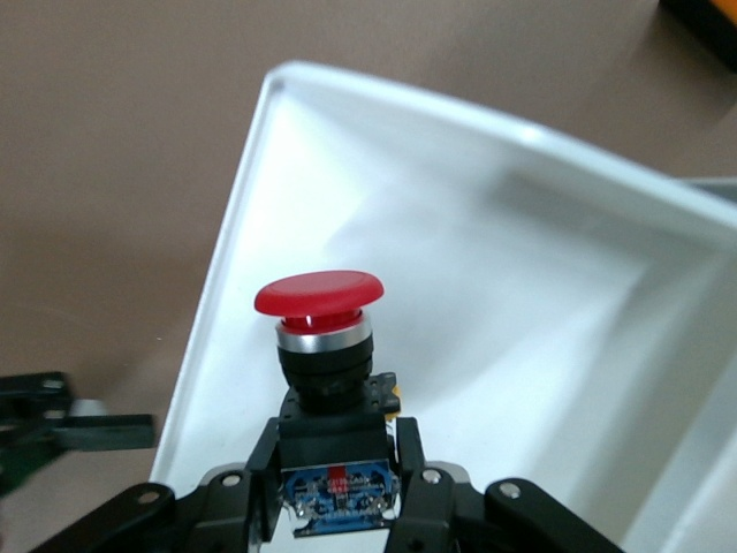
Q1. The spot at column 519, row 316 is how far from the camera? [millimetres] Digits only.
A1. 191

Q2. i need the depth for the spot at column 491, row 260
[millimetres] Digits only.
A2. 183

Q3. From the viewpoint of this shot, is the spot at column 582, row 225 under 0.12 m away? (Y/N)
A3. N.

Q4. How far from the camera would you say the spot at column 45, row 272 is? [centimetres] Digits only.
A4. 32.1

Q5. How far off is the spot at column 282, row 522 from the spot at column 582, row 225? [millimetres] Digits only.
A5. 176

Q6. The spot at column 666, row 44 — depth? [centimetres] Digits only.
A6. 29.0

